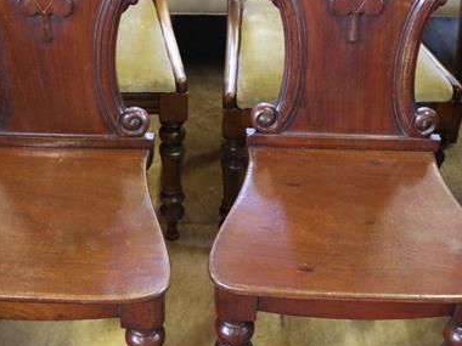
From the lens, the chair seat seen at (33, 230) is about 1.79 meters away.
Looking through the camera, the cream cushion seen at (271, 61) is about 2.17 meters away.
The wooden hall chair seen at (38, 141) lies at roughly 1.97 meters from the camera.
